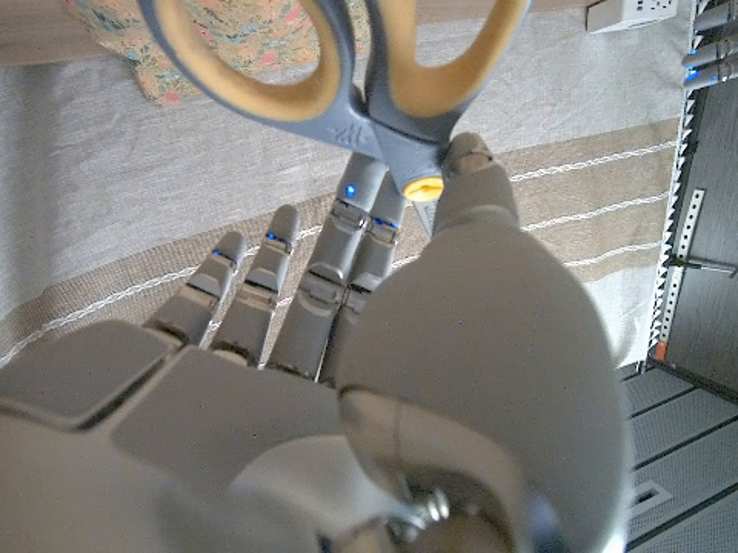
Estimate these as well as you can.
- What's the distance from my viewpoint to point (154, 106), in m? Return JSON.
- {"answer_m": 0.506}
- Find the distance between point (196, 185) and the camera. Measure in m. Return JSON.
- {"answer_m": 0.551}
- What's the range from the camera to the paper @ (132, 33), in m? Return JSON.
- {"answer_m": 0.307}
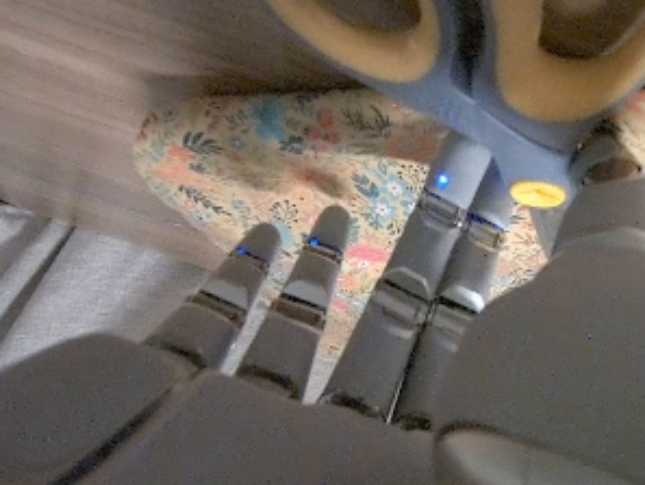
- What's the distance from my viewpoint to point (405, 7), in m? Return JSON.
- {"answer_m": 0.117}
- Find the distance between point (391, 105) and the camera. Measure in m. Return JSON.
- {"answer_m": 0.145}
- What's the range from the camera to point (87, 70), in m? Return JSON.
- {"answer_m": 0.221}
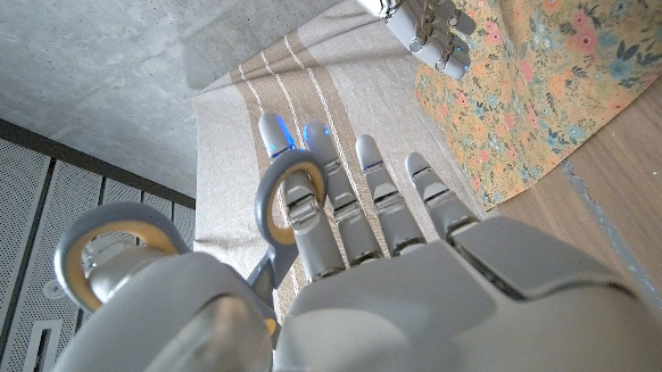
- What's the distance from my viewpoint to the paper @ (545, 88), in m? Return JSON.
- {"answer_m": 0.260}
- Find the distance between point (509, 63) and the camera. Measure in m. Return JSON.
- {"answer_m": 0.327}
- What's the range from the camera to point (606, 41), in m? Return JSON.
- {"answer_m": 0.183}
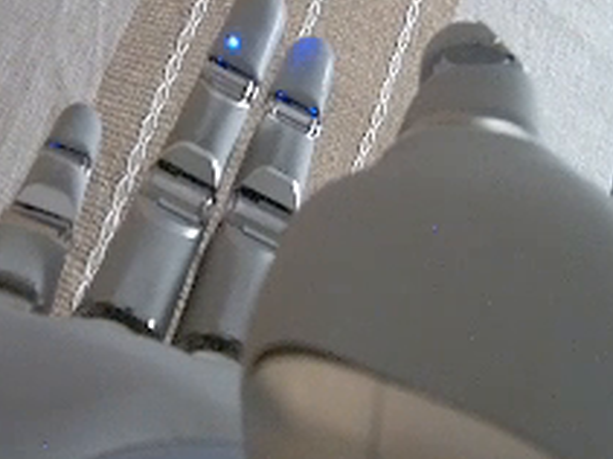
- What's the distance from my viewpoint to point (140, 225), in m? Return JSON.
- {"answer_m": 0.122}
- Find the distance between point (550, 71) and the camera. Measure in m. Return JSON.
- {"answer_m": 0.812}
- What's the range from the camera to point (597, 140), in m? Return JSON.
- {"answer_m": 0.841}
